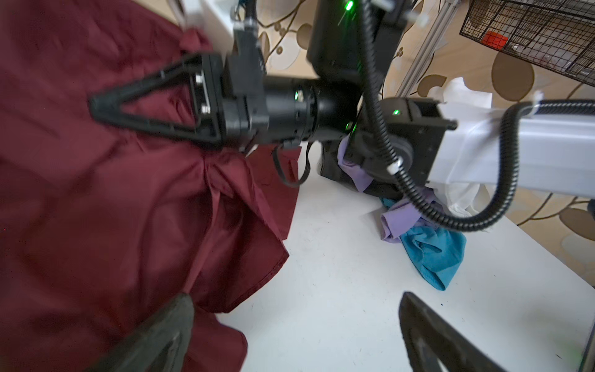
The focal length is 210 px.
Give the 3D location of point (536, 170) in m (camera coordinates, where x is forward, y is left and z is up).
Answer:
(0.165, -0.191, 0.011)

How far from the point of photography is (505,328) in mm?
353

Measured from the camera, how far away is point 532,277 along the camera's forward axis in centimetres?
45.0

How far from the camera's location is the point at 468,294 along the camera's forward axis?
38.0 cm

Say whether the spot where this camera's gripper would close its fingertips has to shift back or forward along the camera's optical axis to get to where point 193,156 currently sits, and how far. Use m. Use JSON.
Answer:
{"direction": "forward", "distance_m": 0.077}

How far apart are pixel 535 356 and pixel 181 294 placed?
1.772 ft

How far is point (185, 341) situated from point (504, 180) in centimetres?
20.7

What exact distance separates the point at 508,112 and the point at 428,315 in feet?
0.550

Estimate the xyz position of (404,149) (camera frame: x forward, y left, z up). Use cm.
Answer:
(17.3, -9.0, 2.8)

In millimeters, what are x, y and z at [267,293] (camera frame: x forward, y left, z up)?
(299, 43, -146)

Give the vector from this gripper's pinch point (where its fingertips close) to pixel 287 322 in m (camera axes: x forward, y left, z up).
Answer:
(0.186, 0.012, -0.123)

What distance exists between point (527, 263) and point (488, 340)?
0.274 m

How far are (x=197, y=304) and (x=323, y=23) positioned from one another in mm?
298

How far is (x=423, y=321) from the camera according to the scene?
77 mm

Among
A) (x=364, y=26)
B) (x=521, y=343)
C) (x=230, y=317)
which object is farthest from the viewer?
(x=521, y=343)

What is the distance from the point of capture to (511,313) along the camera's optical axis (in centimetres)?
37.6

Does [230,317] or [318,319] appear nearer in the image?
[230,317]

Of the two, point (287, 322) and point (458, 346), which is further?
point (287, 322)

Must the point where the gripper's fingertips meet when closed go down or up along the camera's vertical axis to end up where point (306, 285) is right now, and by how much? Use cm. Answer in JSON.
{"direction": "down", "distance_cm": 9.4}

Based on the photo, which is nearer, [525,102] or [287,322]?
[525,102]

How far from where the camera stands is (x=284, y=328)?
0.902 feet

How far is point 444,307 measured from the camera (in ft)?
1.151

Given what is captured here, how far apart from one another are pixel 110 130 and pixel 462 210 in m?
0.496

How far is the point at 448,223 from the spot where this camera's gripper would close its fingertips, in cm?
12.4

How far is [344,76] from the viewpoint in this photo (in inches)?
7.34

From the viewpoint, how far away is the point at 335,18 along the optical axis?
0.163 metres

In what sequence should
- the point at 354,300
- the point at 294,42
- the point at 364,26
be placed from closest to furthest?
the point at 364,26 → the point at 354,300 → the point at 294,42
